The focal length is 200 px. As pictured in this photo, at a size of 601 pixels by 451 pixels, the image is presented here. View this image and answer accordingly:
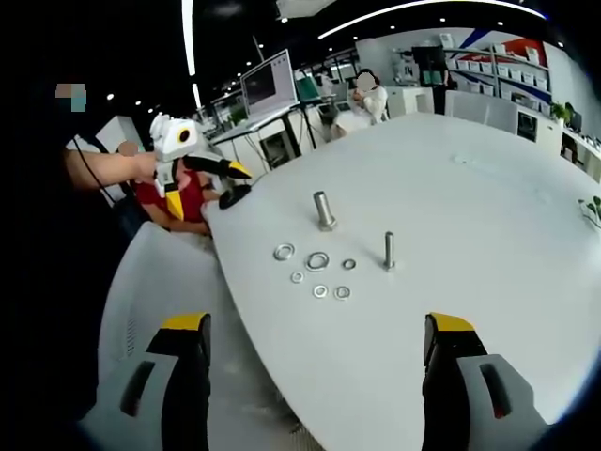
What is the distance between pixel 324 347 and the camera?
7.62 inches

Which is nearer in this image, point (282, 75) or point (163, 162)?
point (163, 162)

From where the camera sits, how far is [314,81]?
1.506 meters

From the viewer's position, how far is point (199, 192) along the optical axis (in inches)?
46.52

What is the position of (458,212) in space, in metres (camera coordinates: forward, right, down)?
(0.272, 0.261, -0.030)

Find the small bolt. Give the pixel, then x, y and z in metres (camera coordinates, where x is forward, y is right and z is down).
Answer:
(388,252), at (0.228, 0.098, 0.027)

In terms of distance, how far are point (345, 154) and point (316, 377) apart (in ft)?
1.919

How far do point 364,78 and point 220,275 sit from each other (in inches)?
90.50

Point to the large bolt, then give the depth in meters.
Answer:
[326, 210], 0.321 meters

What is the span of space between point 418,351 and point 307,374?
0.119m

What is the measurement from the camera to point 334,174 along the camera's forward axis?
1.638ft

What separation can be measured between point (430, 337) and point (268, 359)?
19.2cm

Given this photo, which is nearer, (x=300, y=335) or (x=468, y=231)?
(x=300, y=335)

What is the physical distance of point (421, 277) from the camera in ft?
0.716

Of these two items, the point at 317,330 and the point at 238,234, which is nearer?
the point at 317,330

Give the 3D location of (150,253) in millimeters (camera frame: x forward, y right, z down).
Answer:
(256, -263, 39)

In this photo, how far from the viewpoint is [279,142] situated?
8.267ft

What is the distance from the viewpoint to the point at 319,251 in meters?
0.309

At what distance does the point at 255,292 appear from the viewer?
28.3cm
